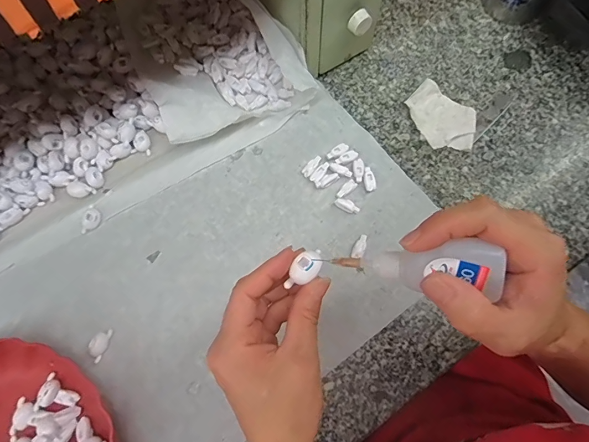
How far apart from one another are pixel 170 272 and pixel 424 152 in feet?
1.089

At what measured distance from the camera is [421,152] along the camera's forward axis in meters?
0.463

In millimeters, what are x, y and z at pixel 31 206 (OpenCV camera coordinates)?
(-299, -17, 423)

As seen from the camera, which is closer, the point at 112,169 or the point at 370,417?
the point at 370,417

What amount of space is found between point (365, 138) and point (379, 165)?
0.127 ft

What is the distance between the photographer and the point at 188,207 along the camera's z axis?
442mm

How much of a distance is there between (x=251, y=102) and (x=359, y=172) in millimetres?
158

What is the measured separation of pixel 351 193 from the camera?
0.439m

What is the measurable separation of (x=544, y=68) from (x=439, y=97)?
154 mm

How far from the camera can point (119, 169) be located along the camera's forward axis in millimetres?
450

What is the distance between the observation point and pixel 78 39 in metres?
0.472

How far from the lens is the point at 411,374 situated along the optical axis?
38.2cm

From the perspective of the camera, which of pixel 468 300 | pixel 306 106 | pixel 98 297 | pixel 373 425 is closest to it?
pixel 468 300

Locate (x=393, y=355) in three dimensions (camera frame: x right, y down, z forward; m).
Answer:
(0.102, 0.138, 0.389)

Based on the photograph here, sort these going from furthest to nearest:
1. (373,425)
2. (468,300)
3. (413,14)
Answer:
(413,14), (373,425), (468,300)

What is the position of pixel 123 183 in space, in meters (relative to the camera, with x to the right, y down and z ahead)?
(-0.207, -0.046, 0.450)

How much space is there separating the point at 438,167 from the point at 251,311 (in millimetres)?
325

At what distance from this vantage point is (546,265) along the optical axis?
0.618 feet

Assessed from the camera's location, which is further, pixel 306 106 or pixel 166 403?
pixel 306 106

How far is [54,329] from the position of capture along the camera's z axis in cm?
40.1

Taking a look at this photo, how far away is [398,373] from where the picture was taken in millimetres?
383

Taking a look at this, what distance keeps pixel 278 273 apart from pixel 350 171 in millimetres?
238

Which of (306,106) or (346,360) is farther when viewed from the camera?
(306,106)
